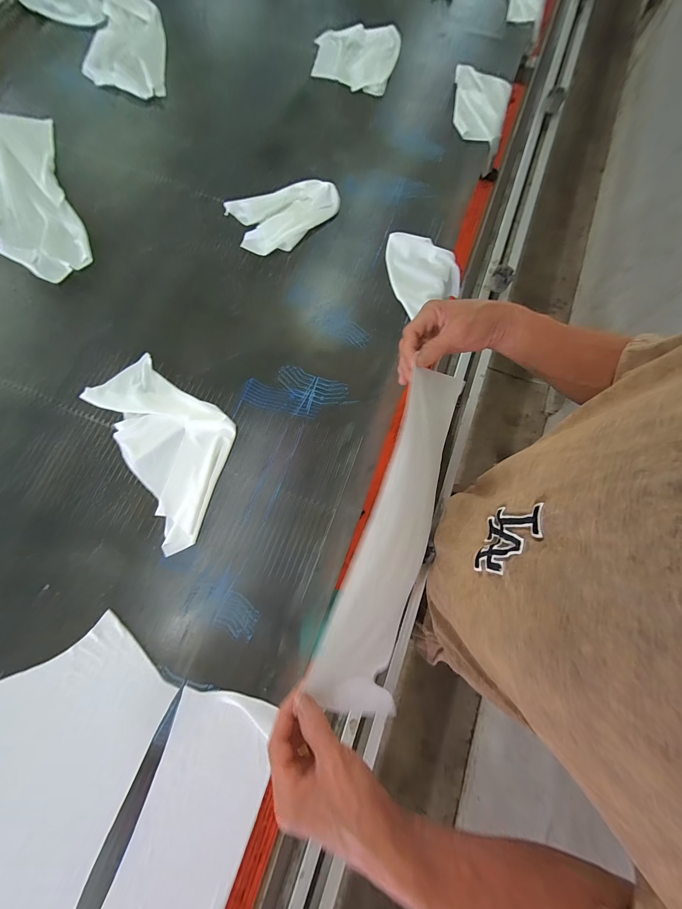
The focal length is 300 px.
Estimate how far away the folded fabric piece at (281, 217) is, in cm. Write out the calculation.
Opposite edges: (226, 214), (335, 185)
Real size ≈ 22.3 cm
Size in pixels = sqrt((335 - 226)^2 + (214 - 185)^2) = 113 px
Depth = focal length * real size / size in pixels = 300 * 22.3 / 113 = 59.2 cm
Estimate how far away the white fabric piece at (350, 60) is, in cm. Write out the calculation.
Opposite edges: (314, 61), (397, 60)
Real size ≈ 19.0 cm
Size in pixels = sqrt((397 - 314)^2 + (61 - 60)^2) = 83 px
Depth = focal length * real size / size in pixels = 300 * 19.0 / 83 = 68.7 cm
